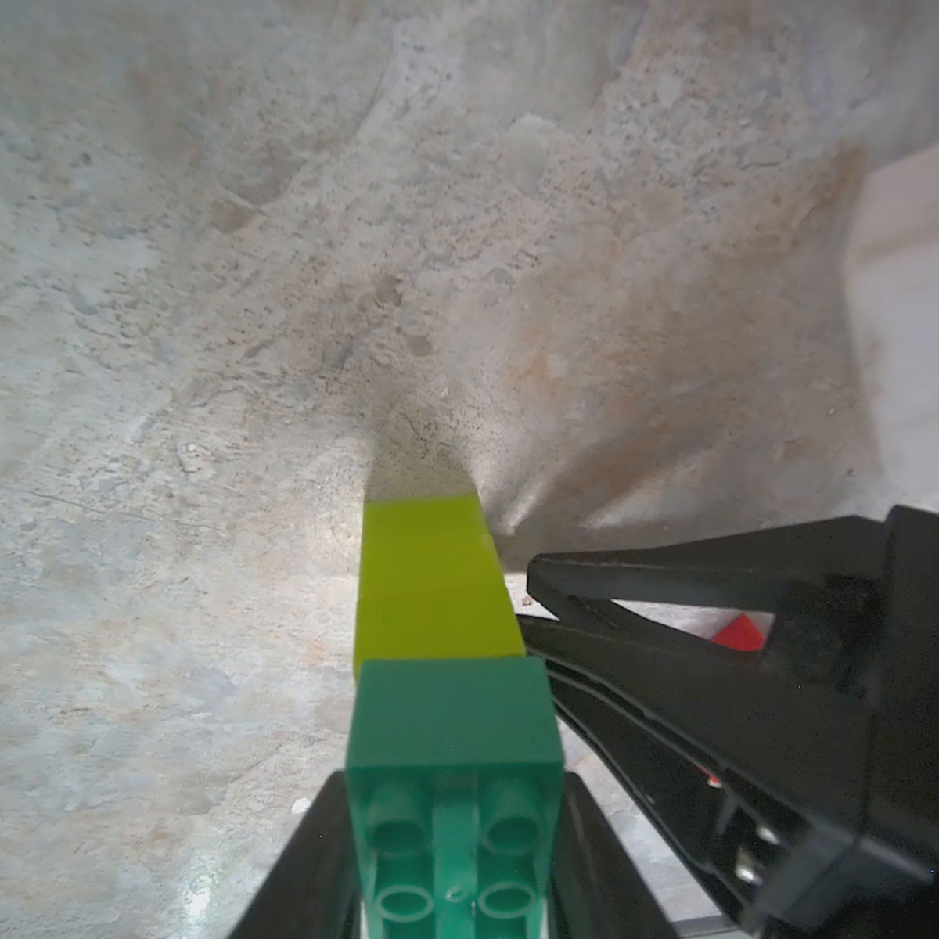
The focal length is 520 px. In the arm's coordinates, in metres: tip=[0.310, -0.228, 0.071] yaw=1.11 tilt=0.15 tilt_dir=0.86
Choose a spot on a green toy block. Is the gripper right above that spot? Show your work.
Green toy block: at (452, 757)
Where the gripper would land: (461, 791)
Gap right in the picture: about -0.003 m
Gap up in the picture: about 0.030 m
Picture right, in the arm's axes = (cos(yaw), sin(yaw)) = (cos(1.11), sin(1.11)) = (0.445, 0.896)
Picture up, in the arm's axes = (-sin(yaw), cos(yaw)) = (-0.896, 0.445)
Move = gap right * picture right + gap up * picture up = -0.003 * (0.445, 0.896) + 0.030 * (-0.896, 0.445) = (-0.028, 0.011) m
New position = tip + move = (0.310, -0.228) + (-0.028, 0.011) = (0.282, -0.217) m
Length of the move = sqrt((-0.028)^2 + 0.011^2) = 0.030 m
Lined up (within 0.02 m)? 0.030 >= 0.02, so no
